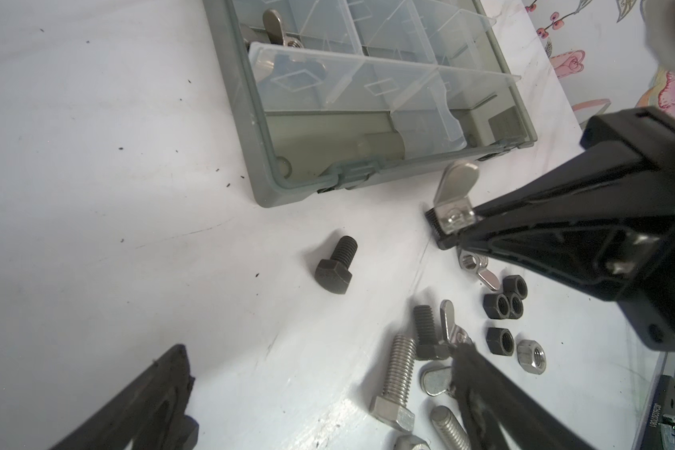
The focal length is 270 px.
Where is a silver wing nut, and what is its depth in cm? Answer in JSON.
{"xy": [455, 194], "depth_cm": 13.9}
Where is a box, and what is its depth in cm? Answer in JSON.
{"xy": [266, 161], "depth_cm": 13.1}
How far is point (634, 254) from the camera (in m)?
0.125
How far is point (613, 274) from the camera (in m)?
0.133
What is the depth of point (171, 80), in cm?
16.5
